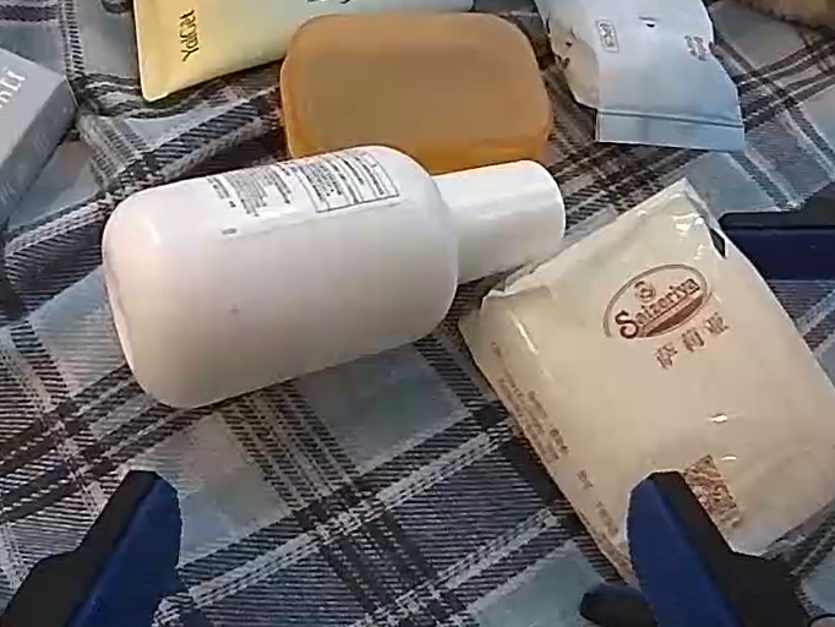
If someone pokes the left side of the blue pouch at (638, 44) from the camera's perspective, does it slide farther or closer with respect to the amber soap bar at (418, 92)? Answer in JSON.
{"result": "farther"}

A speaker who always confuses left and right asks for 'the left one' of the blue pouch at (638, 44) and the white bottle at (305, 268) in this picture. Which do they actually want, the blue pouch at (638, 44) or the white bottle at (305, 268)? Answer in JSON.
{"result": "the blue pouch"}

